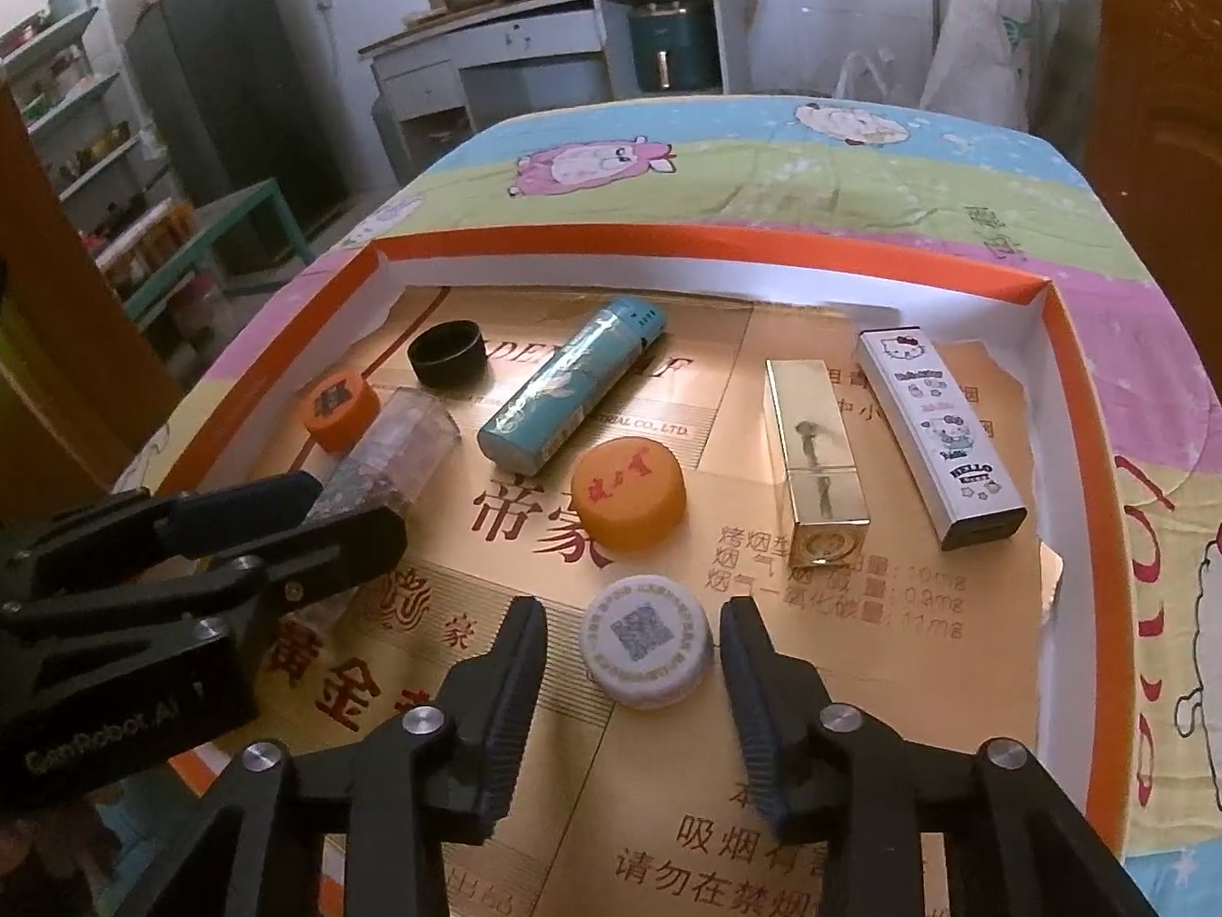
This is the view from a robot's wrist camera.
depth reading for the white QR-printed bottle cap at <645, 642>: 5 in.
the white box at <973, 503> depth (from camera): 5 in.
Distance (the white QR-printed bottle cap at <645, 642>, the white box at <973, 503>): 3 in.
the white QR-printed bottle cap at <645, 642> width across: 1 in.
